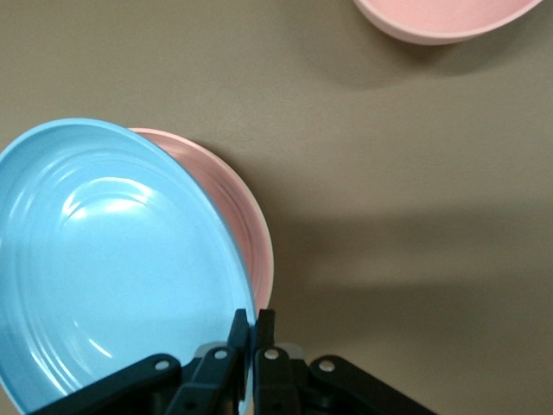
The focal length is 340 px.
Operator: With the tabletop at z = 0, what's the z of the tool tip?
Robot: 110 mm
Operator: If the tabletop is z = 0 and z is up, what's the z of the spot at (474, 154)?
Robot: 0 mm
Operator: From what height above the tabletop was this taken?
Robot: 263 mm
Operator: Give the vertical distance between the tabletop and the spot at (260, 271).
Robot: 27 mm
